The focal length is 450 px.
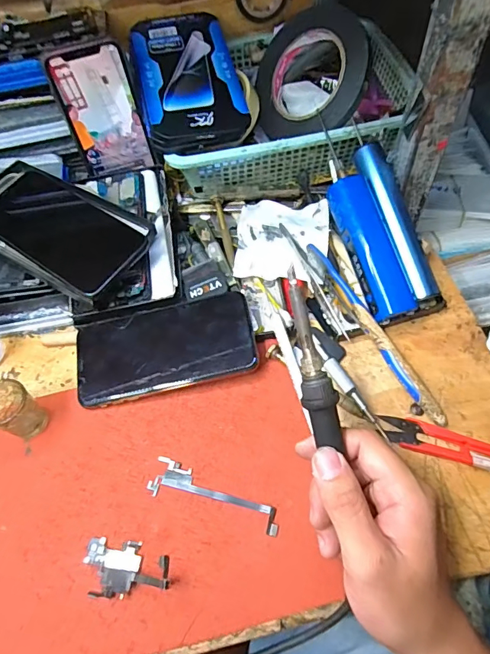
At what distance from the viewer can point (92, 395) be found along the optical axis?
14.67 inches

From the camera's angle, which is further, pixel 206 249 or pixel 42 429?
pixel 206 249

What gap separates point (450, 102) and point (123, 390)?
0.341 m

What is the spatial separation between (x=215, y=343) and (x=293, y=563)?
0.175 meters

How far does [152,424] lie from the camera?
1.210 ft

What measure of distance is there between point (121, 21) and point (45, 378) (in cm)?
37.1

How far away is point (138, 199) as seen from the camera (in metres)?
0.452

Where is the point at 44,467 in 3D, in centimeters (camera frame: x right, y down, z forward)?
(-15.8, 11.0, 35.3)

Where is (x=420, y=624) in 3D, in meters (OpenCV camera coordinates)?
(0.093, 0.157, 0.236)

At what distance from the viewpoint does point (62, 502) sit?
0.338m

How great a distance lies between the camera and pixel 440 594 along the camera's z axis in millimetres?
241

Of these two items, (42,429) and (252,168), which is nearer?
(42,429)

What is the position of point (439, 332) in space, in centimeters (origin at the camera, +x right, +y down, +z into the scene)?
(17.1, 0.4, 39.3)

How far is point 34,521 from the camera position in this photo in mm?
333

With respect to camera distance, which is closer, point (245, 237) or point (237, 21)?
point (245, 237)

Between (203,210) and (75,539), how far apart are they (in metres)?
0.322

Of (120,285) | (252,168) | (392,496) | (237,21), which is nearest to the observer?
(392,496)

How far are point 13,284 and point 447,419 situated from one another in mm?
395

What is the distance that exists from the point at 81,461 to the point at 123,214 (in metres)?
0.229

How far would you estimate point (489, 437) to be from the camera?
0.344m

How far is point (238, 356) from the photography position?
0.369 metres

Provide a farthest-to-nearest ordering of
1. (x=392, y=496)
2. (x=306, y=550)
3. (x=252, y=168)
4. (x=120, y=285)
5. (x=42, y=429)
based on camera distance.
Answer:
(x=252, y=168) > (x=120, y=285) > (x=42, y=429) > (x=306, y=550) > (x=392, y=496)

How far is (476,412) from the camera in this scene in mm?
355
